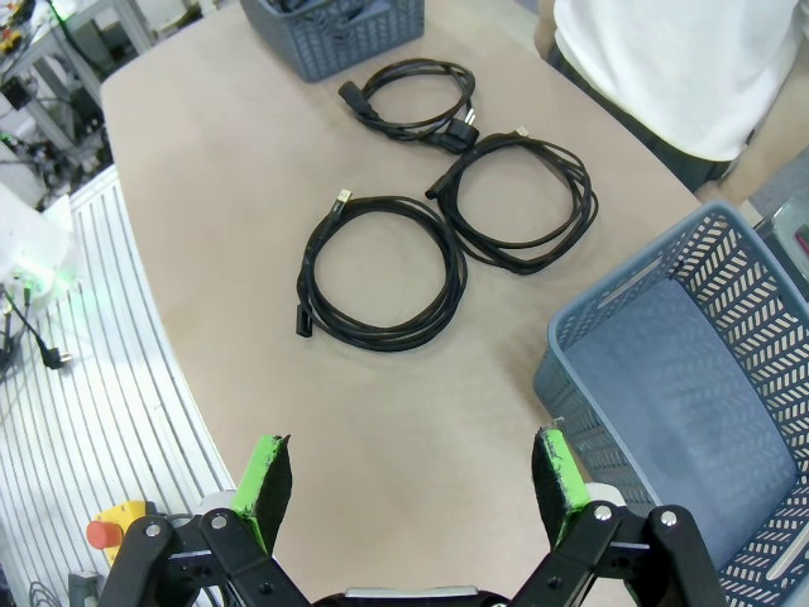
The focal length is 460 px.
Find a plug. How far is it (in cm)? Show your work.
Pixel: (459, 138)
Edge pixels: (449, 123), (476, 138)
Size in the image = sqrt((476 - 449)^2 + (138 - 123)^2) = 31 px
True size: about 3.4 cm
Depth = focal length * true size / size in the image = 460 * 3.4 / 31 = 50.5 cm
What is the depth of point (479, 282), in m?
0.449
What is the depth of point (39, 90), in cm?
124.8
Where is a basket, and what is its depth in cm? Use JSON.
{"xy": [673, 373], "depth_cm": 39.4}
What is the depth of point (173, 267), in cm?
48.9
